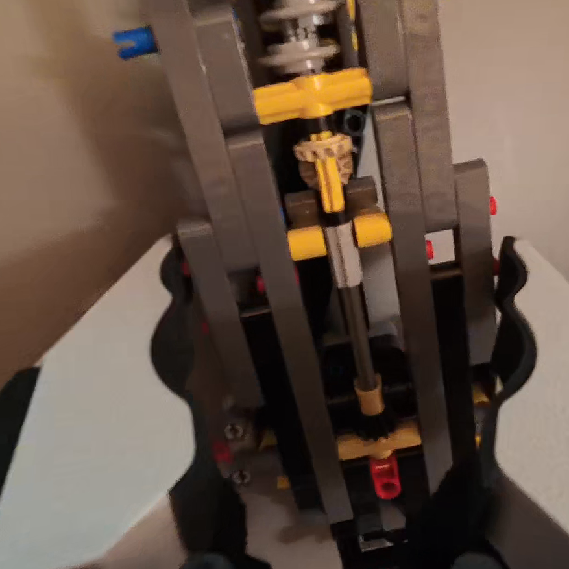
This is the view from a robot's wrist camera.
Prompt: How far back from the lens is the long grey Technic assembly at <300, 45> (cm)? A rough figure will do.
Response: Approx. 11 cm.

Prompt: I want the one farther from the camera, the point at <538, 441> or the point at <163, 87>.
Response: The point at <163, 87>.

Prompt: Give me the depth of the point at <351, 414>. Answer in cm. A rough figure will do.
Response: Approx. 15 cm.

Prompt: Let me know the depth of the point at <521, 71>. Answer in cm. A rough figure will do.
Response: Approx. 16 cm.

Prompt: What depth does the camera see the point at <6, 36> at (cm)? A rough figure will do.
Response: Approx. 14 cm.

